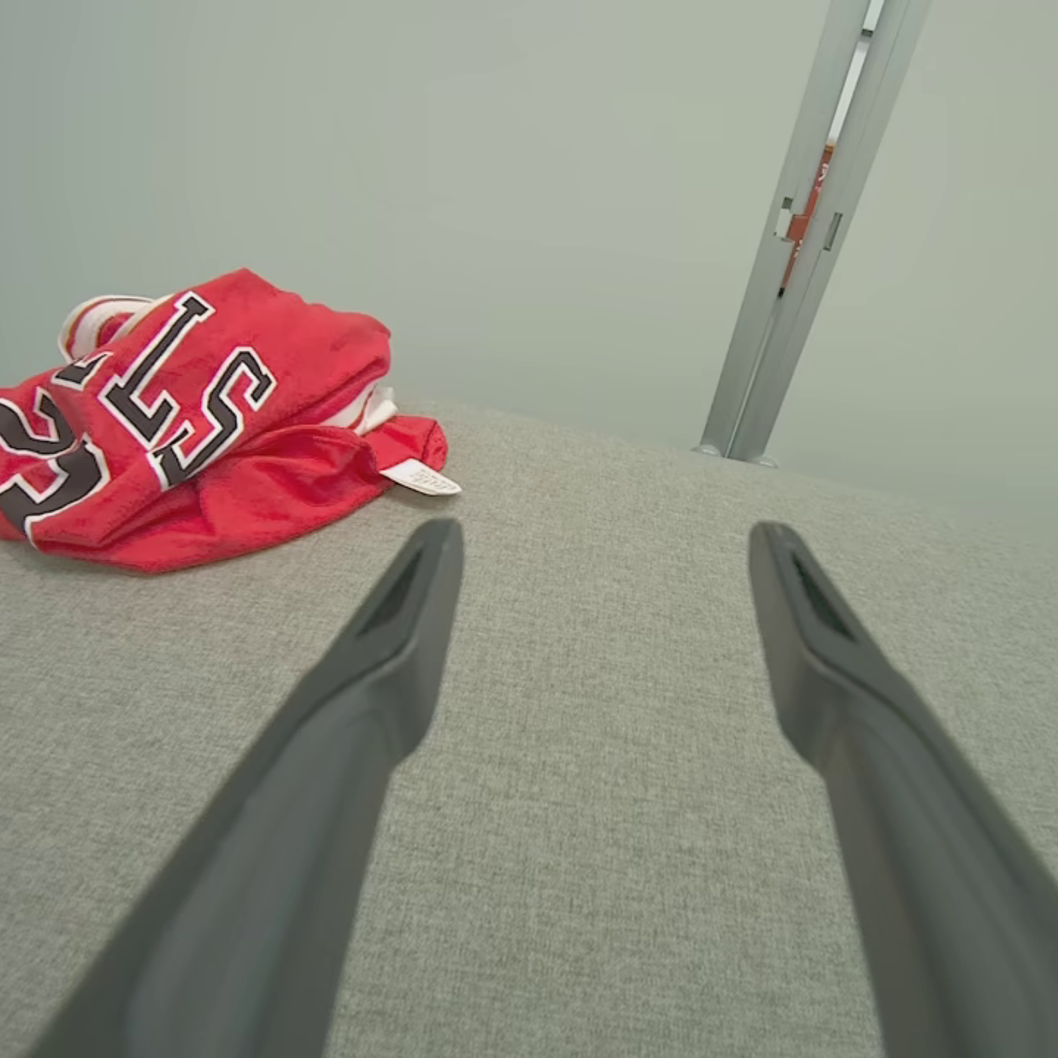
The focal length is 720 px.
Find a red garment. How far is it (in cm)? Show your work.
Pixel: (162, 460)
Edges: (155, 303), (221, 559)
Size in pixels = sqrt((221 - 155)^2 + (559 - 303)^2) = 264 px
Actual size ≈ 10.9 cm
Distance from the camera = focal length * actual size / size in pixels = 720 * 10.9 / 264 = 29.7 cm
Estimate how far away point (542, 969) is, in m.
0.184
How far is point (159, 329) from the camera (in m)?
0.287
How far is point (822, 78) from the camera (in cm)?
61.8
